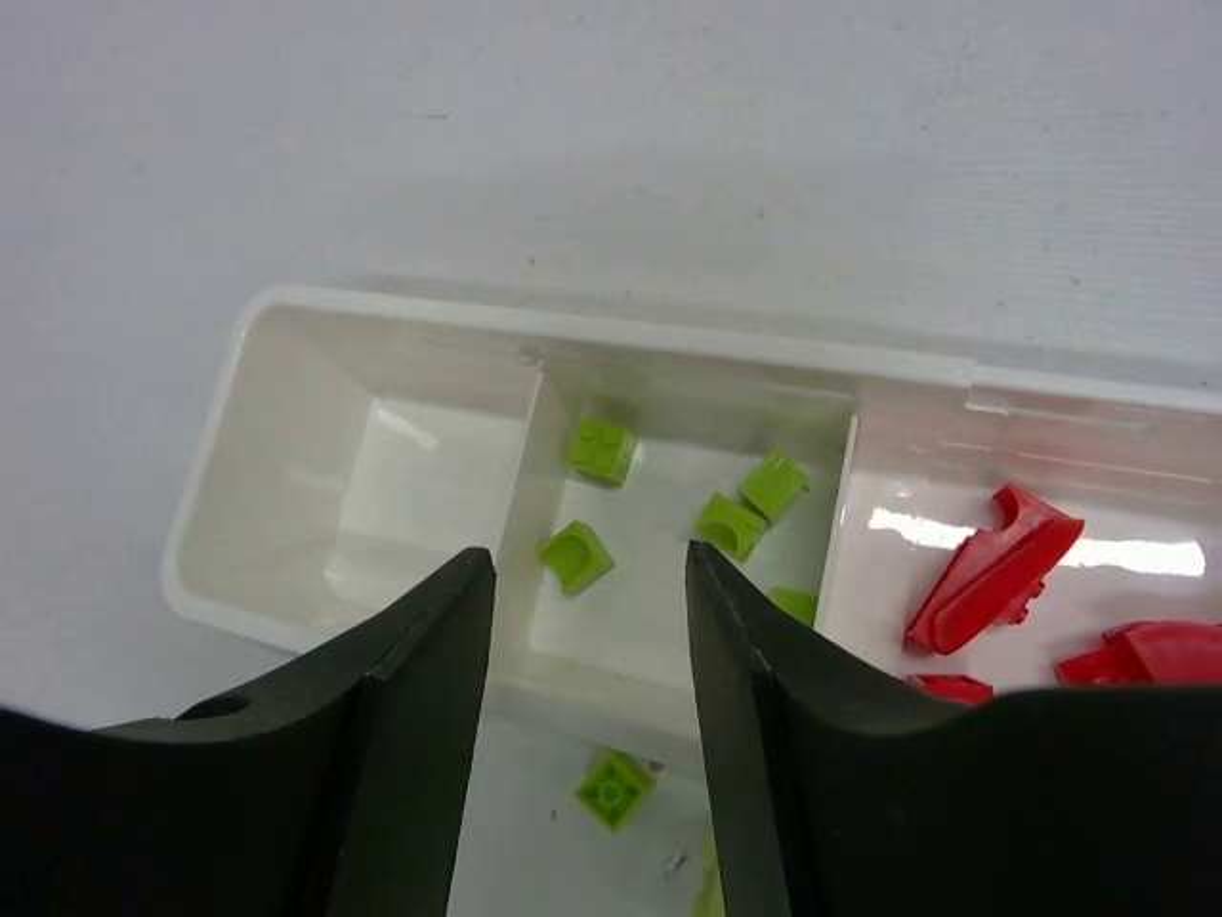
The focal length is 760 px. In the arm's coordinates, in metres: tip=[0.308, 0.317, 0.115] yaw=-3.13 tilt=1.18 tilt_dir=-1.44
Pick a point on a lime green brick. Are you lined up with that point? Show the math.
Lime green brick: at (778, 482)
Where the gripper would land if lowered straight down: (678, 604)
Gap right in the image ≈ 0.033 m
Gap up in the image ≈ 0.031 m
Image right, in the arm's axes = (cos(yaw), sin(yaw)) = (cos(-3.13), sin(-3.13)) = (-1.000, -0.012)
Image up, in the arm's axes = (-sin(yaw), cos(yaw)) = (0.012, -1.000)
Move = gap right × image right + gap up × image up = 0.033 × (-1.000, -0.012) + 0.031 × (0.012, -1.000) = (-0.033, -0.031) m
Goal = tip + move = (0.308, 0.317) + (-0.033, -0.031) = (0.275, 0.286) m
Length of the move = √((-0.033)² + (-0.031)²) = 0.045 m
Lined up (within 0.02 m)? 0.045 ≥ 0.02, so no
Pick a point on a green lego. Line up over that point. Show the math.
Green lego: at (617, 784)
Where the gripper would land if lowered straight down: (678, 604)
Gap right in the image ≈ -0.018 m
Gap up in the image ≈ -0.050 m
Image right, in the arm's axes = (cos(yaw), sin(yaw)) = (cos(-3.13), sin(-3.13)) = (-1.000, -0.012)
Image up, in the arm's axes = (-sin(yaw), cos(yaw)) = (0.012, -1.000)
Move = gap right × image right + gap up × image up = -0.018 × (-1.000, -0.012) + (-0.050) × (0.012, -1.000) = (0.017, 0.050) m
Goal = tip + move = (0.308, 0.317) + (0.017, 0.050) = (0.325, 0.367) m
Length of the move = √(0.017² + 0.050²) = 0.053 m
Lined up before the move (within 0.02 m)? 0.053 ≥ 0.02, so no
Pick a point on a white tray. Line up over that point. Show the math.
White tray: at (388, 430)
Where the gripper would land if lowered straight down: (678, 604)
Gap right in the image ≈ -0.100 m
Gap up in the image ≈ 0.064 m
Image right, in the arm's axes = (cos(yaw), sin(yaw)) = (cos(-3.13), sin(-3.13)) = (-1.000, -0.012)
Image up, in the arm's axes = (-sin(yaw), cos(yaw)) = (0.012, -1.000)
Move = gap right × image right + gap up × image up = -0.100 × (-1.000, -0.012) + 0.064 × (0.012, -1.000) = (0.101, -0.063) m
Goal = tip + move = (0.308, 0.317) + (0.101, -0.063) = (0.409, 0.254) m
Length of the move = √(0.101² + (-0.063)²) = 0.119 m
Lined up before the move (within 0.02 m)? 0.119 ≥ 0.02, so no
